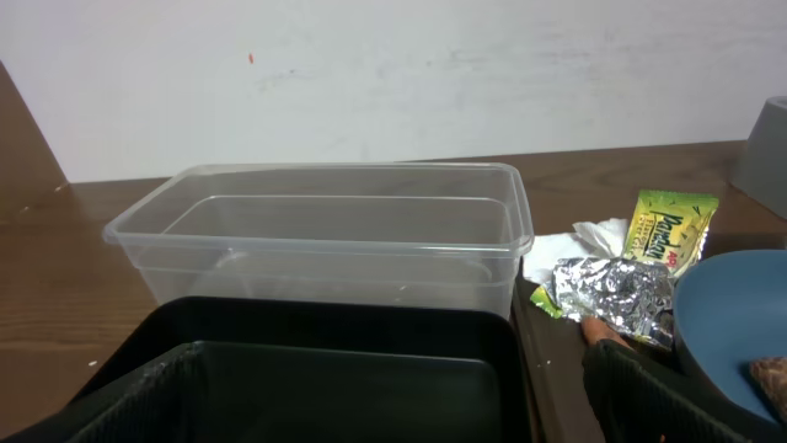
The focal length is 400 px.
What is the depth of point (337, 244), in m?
0.263
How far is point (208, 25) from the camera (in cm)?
52.9
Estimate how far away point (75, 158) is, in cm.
63.1
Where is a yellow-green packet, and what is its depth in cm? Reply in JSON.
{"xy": [670, 220], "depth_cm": 31.6}
